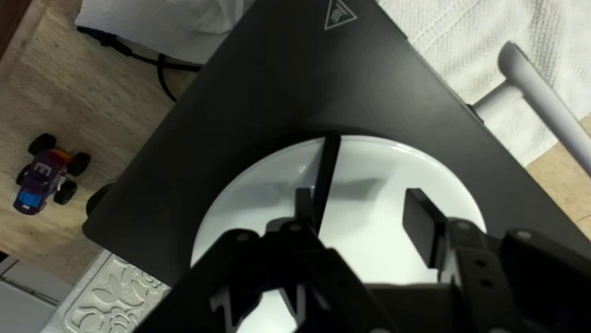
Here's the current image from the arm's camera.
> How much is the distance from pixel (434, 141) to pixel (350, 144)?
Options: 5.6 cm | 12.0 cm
5.6 cm
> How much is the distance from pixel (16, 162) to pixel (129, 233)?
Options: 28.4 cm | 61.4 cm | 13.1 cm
28.4 cm
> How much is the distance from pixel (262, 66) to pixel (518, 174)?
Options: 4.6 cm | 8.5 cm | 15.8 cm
15.8 cm
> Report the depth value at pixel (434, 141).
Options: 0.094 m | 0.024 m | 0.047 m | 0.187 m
0.187 m
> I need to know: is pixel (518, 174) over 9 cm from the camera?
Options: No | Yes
Yes
